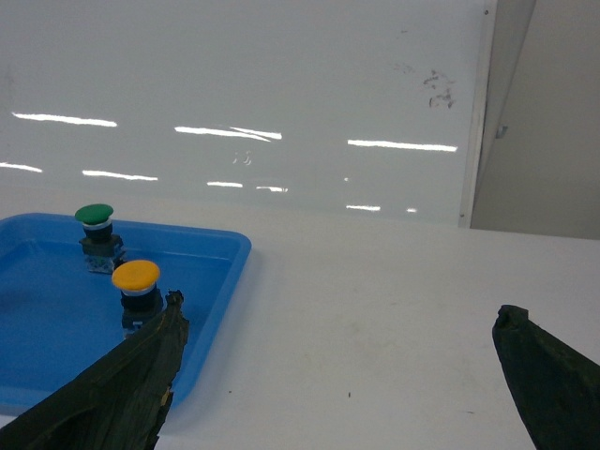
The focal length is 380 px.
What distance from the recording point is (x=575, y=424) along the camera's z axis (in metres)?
0.073

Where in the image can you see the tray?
[220,281]

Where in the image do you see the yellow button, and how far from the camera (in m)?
[138,292], 0.318 m

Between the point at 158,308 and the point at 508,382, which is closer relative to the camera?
the point at 508,382

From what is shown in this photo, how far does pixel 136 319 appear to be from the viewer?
33.1cm

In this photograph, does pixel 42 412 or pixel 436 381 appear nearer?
pixel 42 412

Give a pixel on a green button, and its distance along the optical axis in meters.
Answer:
(97,236), 0.410 meters

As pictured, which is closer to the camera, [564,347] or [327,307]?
[564,347]

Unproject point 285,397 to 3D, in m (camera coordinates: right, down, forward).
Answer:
(-0.017, 0.143, 0.316)

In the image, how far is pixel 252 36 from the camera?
59.4 cm

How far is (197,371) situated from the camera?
0.973 ft

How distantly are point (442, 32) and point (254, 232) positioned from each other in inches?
16.99

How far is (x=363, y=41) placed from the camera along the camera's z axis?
1.937ft

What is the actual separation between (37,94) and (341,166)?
0.533 meters

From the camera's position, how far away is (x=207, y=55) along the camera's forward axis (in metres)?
0.602

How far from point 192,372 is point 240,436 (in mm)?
61

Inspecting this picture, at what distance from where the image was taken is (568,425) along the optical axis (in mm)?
75

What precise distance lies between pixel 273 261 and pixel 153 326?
1.302 feet

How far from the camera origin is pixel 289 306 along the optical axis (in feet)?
1.354

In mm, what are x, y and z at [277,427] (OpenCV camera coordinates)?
(-21, 156, 293)
